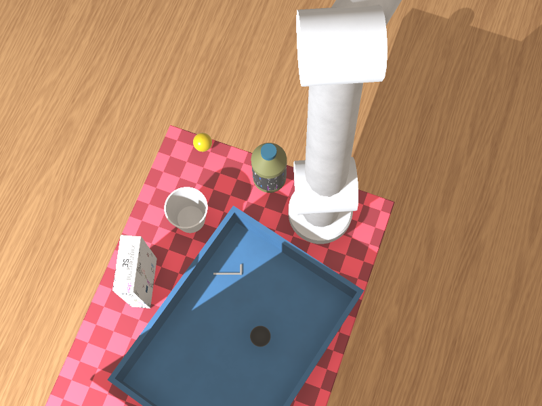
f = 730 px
What's the distance to the ball at [202, 142] from the camera position?
Answer: 5 feet
What is the direct line distance between the surface at [232, 327] and the bottle at [269, 167]?
Answer: 1 foot
So is the cup at [186, 209] further from the camera than 3 feet, would you say? (yes/no)
Answer: yes
Estimate how far from the lens the bottle at [269, 167] is.
Answer: 5 feet
Tell me if the surface at [293, 254] is beyond 10 feet from the camera. (yes/no)
Answer: no
Which one's nearer, the surface at [276, 386] or the surface at [48, 218]?
Answer: the surface at [276, 386]
